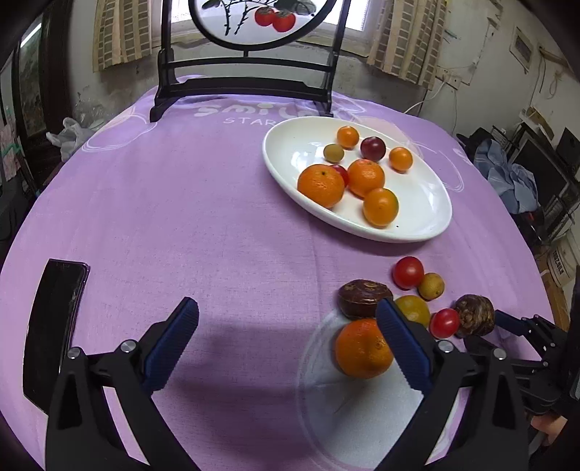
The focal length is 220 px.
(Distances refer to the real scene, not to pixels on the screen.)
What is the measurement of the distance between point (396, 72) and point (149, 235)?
0.970 m

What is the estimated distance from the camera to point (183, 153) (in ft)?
0.862

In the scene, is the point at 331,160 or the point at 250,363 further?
the point at 331,160

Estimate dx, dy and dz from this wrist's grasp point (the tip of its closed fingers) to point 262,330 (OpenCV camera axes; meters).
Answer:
(-0.017, 0.032, 0.021)

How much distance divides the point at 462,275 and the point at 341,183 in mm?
189

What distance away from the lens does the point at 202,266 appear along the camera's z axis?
0.174 m

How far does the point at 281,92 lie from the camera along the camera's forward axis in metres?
0.384

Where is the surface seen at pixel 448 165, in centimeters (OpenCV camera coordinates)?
(34.3, -15.6, 36.3)

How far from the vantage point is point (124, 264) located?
16.1cm

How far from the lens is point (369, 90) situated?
874 millimetres

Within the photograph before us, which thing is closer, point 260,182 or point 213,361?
point 213,361

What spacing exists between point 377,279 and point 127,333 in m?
0.217

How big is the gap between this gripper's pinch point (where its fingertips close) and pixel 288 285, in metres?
0.045

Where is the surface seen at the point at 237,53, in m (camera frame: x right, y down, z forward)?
(-0.220, -0.839, 0.733)

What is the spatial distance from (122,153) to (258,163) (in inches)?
8.43

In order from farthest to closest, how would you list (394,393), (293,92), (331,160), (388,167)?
1. (293,92)
2. (388,167)
3. (331,160)
4. (394,393)

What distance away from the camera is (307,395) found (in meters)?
0.125

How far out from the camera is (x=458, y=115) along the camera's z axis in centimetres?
86.3

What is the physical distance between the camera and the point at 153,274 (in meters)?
0.162

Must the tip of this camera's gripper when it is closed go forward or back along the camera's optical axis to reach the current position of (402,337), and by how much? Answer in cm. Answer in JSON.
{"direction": "back", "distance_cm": 5.1}

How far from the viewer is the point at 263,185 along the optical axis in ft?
0.798

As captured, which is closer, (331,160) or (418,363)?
(418,363)

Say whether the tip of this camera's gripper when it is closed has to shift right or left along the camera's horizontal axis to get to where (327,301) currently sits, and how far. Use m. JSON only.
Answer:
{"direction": "right", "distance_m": 0.033}

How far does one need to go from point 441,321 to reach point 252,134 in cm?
33.2

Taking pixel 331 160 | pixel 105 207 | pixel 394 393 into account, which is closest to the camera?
pixel 394 393

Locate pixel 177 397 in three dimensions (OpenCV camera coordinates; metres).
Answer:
(-0.074, 0.108, 0.110)

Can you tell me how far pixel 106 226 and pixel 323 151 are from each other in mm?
278
